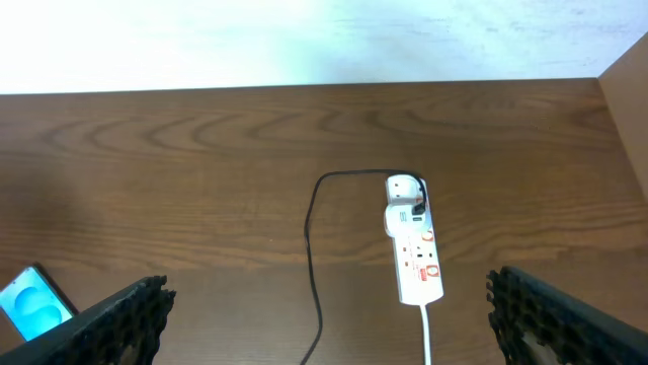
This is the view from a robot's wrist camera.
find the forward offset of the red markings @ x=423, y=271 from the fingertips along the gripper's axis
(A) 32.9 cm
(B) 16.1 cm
(A)
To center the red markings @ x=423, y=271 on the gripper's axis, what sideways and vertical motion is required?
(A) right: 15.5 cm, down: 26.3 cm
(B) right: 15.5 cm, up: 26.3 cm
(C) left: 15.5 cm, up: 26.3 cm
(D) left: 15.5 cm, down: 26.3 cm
(A)
